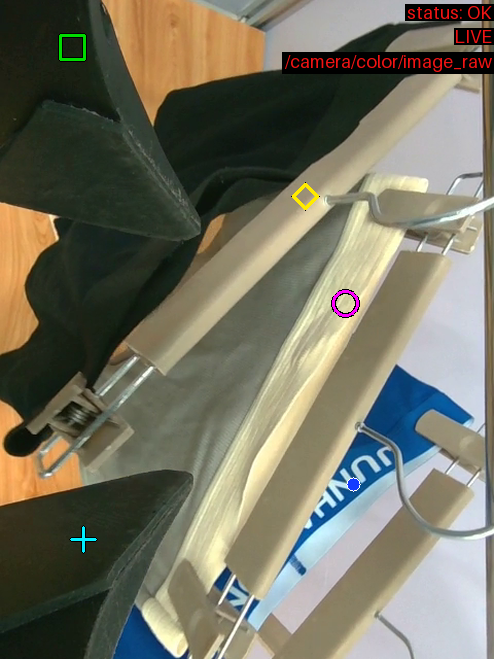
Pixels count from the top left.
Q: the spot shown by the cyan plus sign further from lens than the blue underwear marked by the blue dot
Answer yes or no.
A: no
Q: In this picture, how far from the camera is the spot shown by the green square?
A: around 6.2 cm
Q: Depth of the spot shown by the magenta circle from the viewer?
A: around 23.4 cm
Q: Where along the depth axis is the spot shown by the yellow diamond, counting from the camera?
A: around 18.5 cm
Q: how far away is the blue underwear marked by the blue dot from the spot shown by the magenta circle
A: around 14.9 cm
